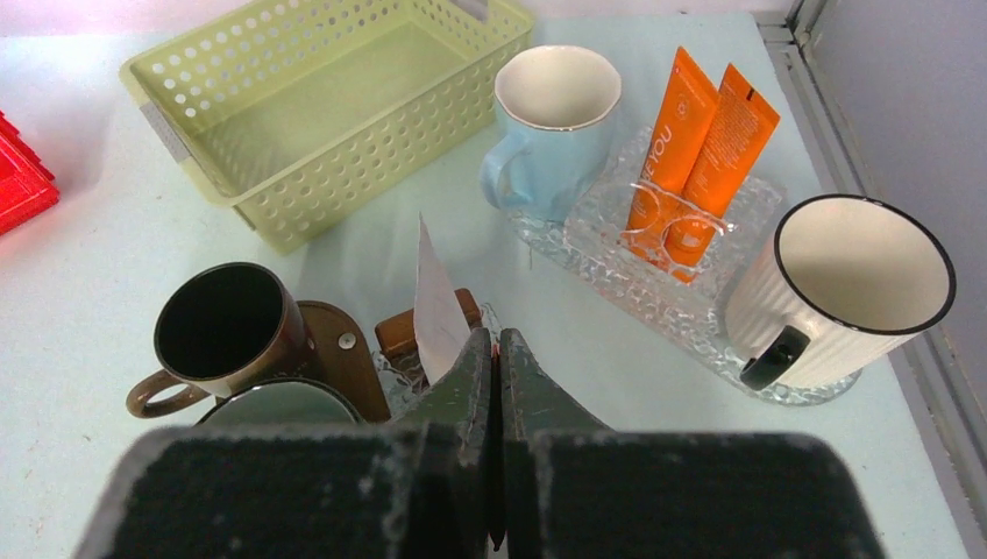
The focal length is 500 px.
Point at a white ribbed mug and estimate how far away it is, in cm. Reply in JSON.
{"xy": [857, 292], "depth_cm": 29.7}
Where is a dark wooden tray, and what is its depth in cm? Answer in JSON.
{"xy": [349, 348], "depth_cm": 33.2}
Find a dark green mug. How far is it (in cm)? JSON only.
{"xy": [281, 404], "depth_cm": 23.7}
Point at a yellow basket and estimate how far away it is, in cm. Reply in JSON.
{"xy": [326, 106], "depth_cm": 49.1}
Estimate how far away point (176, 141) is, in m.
0.363
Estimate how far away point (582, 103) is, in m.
0.354
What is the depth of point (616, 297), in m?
0.368
